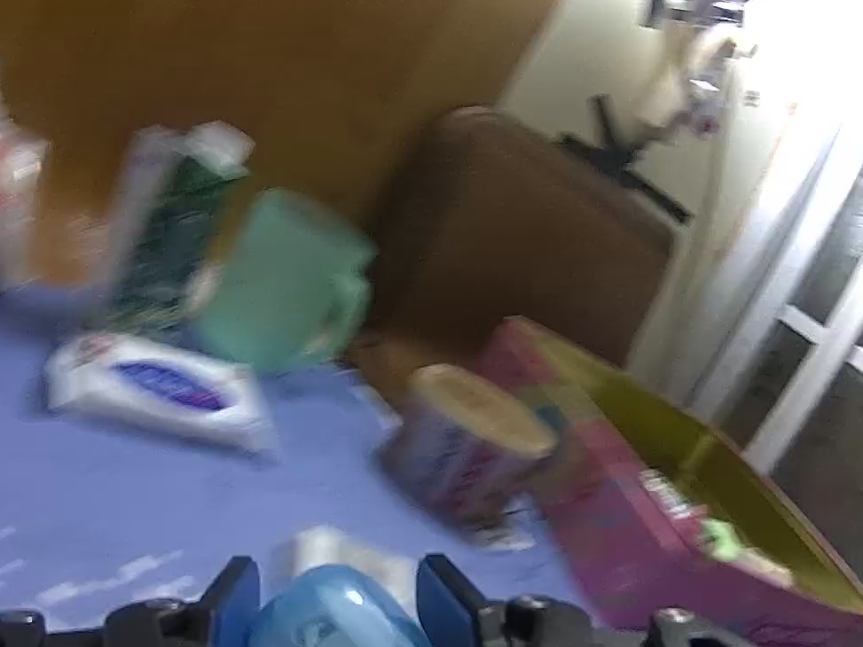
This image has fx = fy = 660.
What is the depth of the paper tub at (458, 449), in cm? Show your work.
Physical size ≈ 8.1 cm
Edges: (402, 412), (525, 490)
Size in pixels = sqrt((525 - 402)^2 + (490 - 412)^2) = 146 px
Depth = focal length * physical size / size in pixels = 660 * 8.1 / 146 = 36.6 cm
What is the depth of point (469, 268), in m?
0.536
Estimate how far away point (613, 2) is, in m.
0.470
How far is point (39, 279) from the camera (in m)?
0.368
